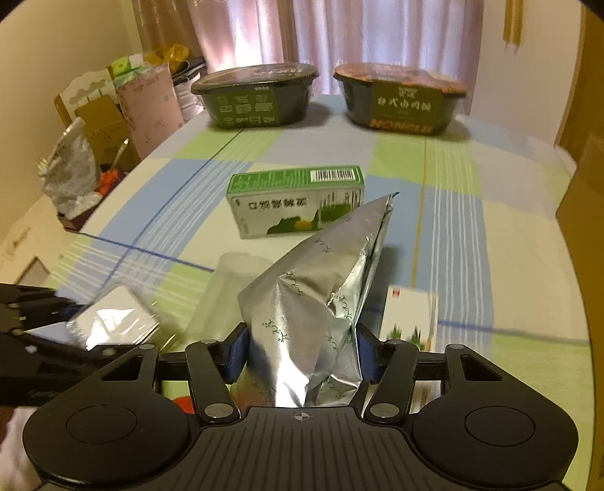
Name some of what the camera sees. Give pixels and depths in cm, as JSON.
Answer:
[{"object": "green carton", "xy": [296, 201], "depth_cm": 23.5}, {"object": "crumpled silver foil pouch", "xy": [321, 295], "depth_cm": 12.8}]

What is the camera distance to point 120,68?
85.5 cm

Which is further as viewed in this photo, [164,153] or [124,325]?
[164,153]

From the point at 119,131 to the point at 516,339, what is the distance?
1.21 metres

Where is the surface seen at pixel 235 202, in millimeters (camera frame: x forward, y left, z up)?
(232, 57, 51)

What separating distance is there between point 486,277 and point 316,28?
135.5cm

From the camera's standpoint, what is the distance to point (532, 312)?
189 millimetres

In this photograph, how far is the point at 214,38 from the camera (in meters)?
1.09

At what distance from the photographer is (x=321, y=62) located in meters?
1.13

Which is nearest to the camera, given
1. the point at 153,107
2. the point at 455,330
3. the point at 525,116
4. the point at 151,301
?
the point at 455,330

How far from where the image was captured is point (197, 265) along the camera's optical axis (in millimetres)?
252

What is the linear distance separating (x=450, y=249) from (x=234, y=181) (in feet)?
0.68

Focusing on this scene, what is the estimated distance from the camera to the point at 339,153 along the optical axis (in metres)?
0.35

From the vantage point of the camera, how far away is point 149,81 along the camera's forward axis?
0.85 metres

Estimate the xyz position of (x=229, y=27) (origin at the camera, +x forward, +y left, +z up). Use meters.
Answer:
(1.023, 0.368, 1.179)

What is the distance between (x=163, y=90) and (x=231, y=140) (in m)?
0.93

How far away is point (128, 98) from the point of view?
0.77 meters

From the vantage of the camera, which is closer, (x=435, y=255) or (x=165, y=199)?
(x=435, y=255)
